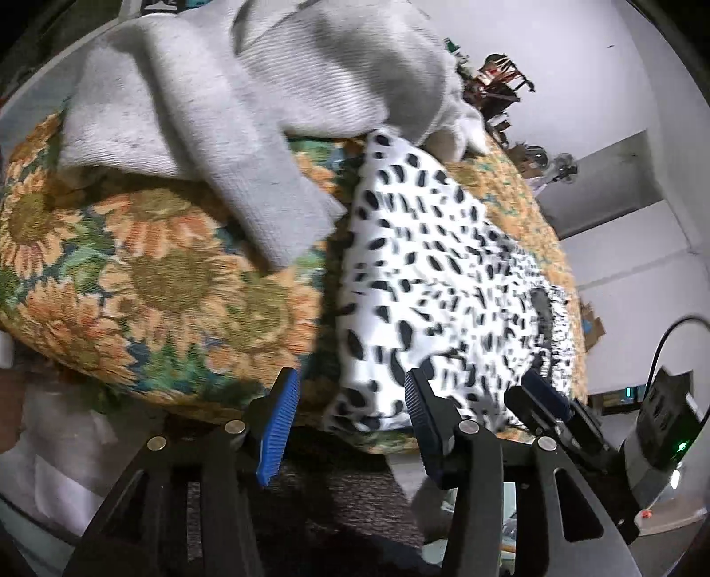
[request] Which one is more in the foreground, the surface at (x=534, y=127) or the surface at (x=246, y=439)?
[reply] surface at (x=246, y=439)
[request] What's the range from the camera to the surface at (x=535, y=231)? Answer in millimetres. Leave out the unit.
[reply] 431
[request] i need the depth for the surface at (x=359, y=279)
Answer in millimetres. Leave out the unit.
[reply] 142
